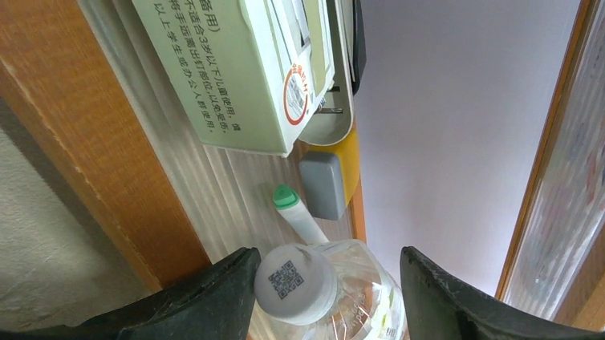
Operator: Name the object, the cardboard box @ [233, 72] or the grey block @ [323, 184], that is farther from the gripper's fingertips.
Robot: the cardboard box
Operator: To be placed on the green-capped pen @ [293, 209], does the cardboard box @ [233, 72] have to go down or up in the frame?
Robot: down
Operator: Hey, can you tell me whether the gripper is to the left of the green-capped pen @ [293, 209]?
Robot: nope
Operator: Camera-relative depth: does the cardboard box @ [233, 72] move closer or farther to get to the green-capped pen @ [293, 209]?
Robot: farther
